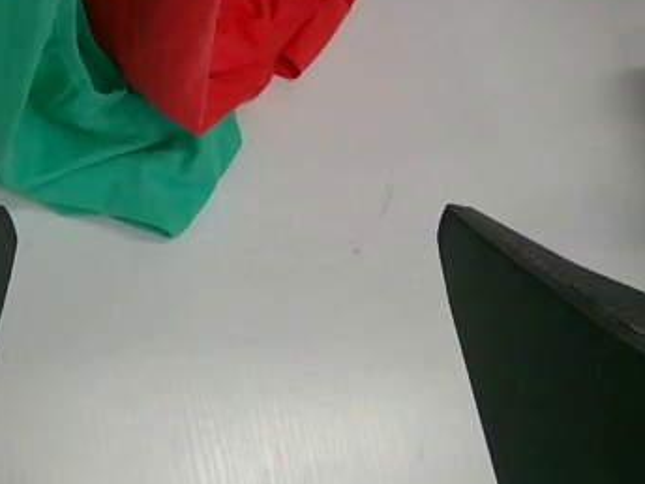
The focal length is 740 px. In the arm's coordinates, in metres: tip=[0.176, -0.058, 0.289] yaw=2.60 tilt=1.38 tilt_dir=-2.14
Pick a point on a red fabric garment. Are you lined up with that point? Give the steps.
Red fabric garment: at (210, 2)
Spot straight below the gripper: (134, 413)
Gap right in the image ≈ 0.013 m
Gap up in the image ≈ 0.148 m
Image right, in the arm's axes = (cos(yaw), sin(yaw)) = (cos(2.60), sin(2.60)) = (-0.857, 0.516)
Image up, in the arm's axes = (-sin(yaw), cos(yaw)) = (-0.516, -0.857)
Move = gap right · image right + gap up · image up = 0.013 · (-0.857, 0.516) + 0.148 · (-0.516, -0.857) = (-0.088, -0.120) m
Goal = tip + move = (0.176, -0.058) + (-0.088, -0.120) = (0.088, -0.178) m
Distance to move = √((-0.088)² + (-0.120)²) = 0.149 m
Lined up (within 0.02 m)? 0.149 ≥ 0.02, so no
